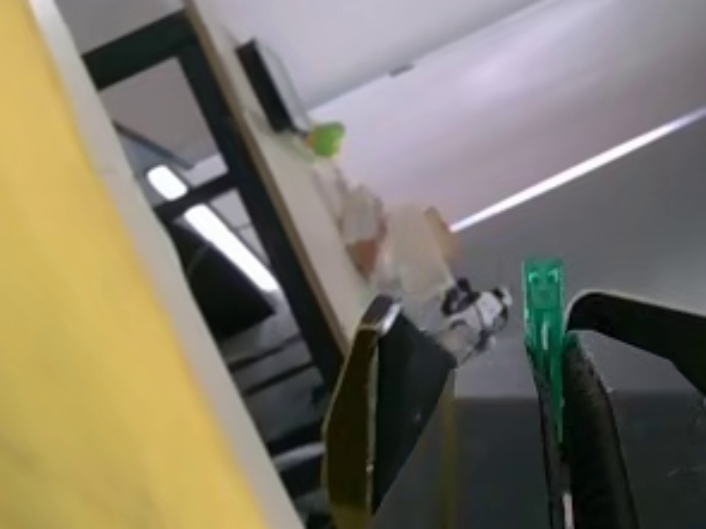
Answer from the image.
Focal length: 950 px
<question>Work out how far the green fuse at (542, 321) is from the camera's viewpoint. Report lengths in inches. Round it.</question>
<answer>4</answer>
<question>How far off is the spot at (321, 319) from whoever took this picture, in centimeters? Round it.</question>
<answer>114</answer>
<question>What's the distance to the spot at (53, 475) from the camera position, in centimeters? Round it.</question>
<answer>37</answer>
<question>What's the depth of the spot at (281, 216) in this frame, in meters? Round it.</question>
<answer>1.15</answer>
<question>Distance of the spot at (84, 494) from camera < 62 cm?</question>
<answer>yep</answer>
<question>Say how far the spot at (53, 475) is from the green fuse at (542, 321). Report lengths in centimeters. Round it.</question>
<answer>31</answer>
